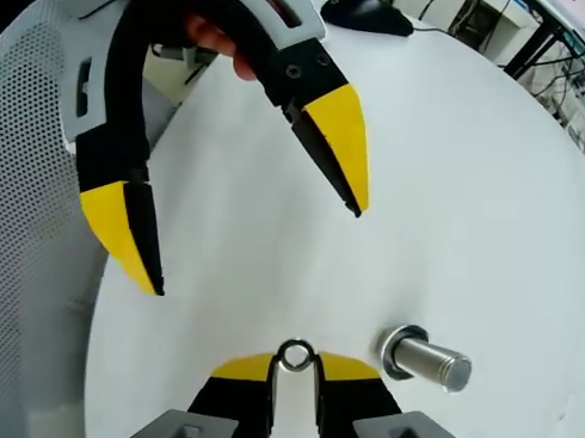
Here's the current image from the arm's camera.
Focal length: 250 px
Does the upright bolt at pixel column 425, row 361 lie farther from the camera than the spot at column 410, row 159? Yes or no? no
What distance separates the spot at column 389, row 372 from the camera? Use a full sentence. The depth of the spot at column 389, row 372 is 12.0 centimeters.
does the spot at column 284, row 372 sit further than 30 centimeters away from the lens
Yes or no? no
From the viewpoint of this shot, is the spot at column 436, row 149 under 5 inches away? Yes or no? no
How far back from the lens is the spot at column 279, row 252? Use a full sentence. Relative to the camera, the spot at column 279, row 252 sits at a depth of 15.2 centimeters.
